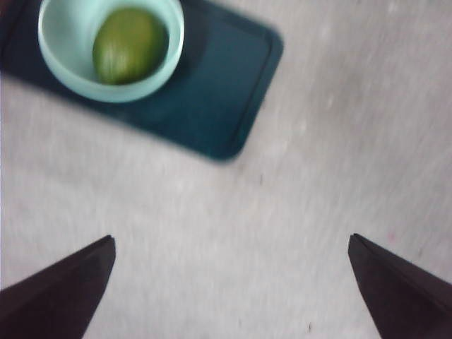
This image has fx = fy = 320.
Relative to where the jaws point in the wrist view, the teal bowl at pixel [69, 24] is four inches up.
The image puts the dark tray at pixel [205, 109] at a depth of thirteen inches.
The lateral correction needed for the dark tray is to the left.
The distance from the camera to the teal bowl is eleven inches.
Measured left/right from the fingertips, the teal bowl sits six inches left.
